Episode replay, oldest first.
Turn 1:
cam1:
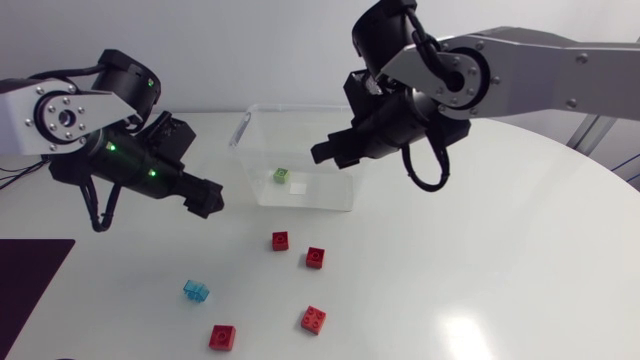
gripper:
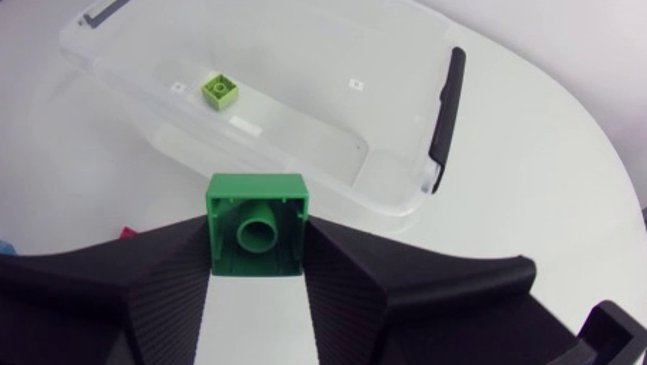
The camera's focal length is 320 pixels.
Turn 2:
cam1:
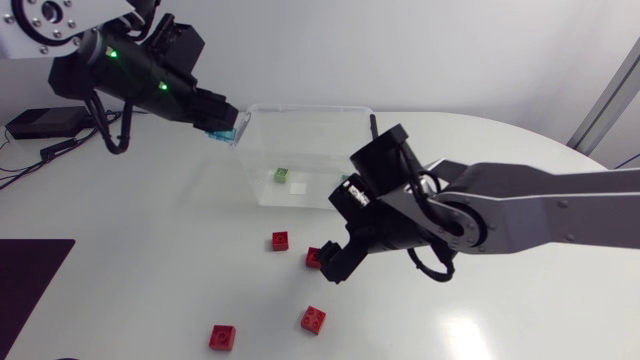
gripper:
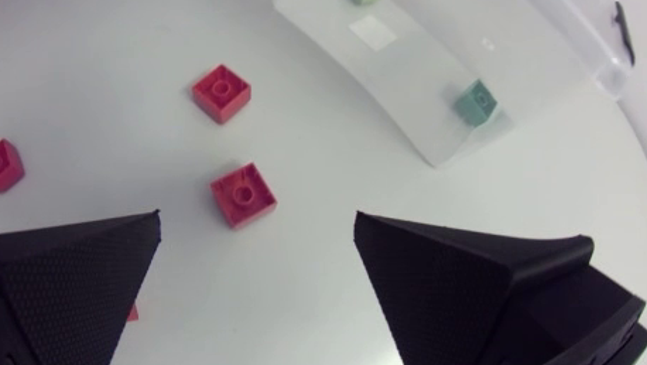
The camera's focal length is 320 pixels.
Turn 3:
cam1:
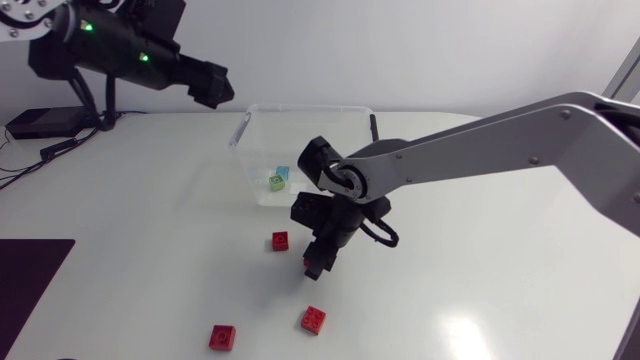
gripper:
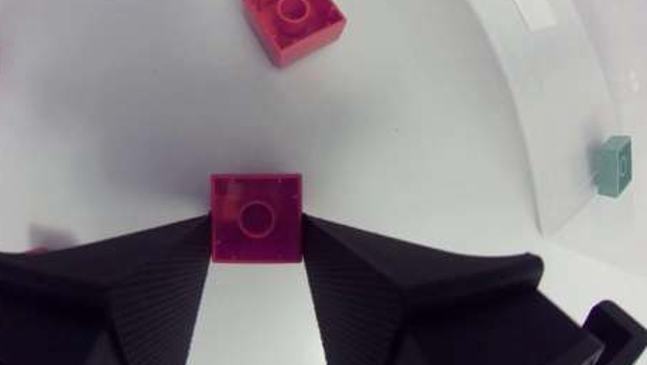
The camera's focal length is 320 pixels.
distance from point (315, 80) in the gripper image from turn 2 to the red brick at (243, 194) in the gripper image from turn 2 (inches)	4.8
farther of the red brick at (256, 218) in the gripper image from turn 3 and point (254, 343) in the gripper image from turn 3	point (254, 343) in the gripper image from turn 3
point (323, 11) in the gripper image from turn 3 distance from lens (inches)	4.7
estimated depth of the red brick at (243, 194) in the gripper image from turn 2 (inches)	8.0
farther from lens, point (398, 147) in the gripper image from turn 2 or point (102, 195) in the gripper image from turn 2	point (398, 147) in the gripper image from turn 2
